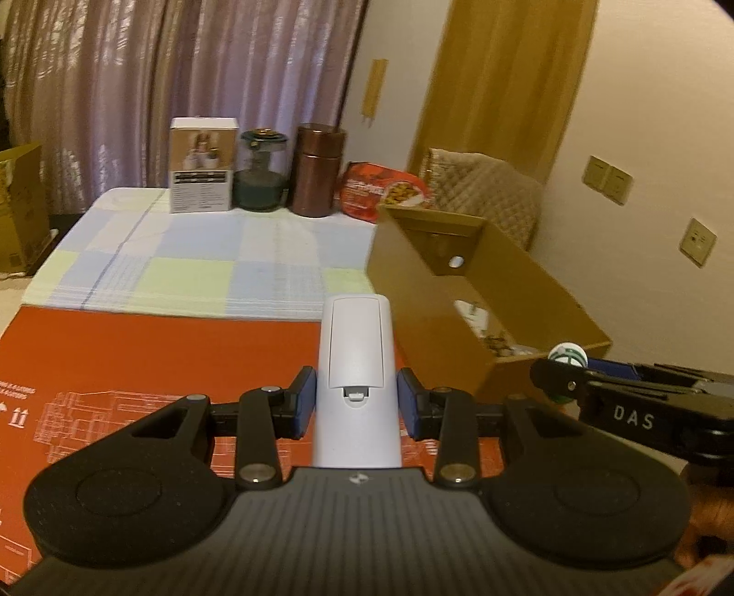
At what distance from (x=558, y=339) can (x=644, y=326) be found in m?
0.50

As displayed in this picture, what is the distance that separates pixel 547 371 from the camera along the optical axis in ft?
0.58

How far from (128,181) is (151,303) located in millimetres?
1349

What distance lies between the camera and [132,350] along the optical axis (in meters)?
0.34

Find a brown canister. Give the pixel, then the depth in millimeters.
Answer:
[319,170], 678 millimeters

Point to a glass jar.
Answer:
(263, 172)

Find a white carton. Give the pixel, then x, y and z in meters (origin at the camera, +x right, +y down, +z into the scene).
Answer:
[204, 165], at (-0.301, -0.249, 0.591)

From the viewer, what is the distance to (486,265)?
1.939 ft

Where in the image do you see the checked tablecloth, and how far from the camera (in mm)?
[207,257], 529 mm

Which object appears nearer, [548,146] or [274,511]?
[274,511]

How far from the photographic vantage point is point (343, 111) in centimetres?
139.6

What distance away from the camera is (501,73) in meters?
0.72

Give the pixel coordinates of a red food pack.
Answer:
(386, 193)

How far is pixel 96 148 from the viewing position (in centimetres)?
116.6

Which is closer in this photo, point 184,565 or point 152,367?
point 184,565

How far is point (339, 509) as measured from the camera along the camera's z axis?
5.1 centimetres

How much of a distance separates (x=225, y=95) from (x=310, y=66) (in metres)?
0.40

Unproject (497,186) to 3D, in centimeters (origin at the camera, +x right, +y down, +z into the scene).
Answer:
(38.4, -29.6, 86.7)

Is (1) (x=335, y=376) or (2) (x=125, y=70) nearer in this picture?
(1) (x=335, y=376)

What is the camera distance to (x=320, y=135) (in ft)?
2.10

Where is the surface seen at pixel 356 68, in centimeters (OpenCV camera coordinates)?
(-1.1, -95.1, 123.5)

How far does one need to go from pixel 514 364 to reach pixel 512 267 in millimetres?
292

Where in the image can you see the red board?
(138, 367)
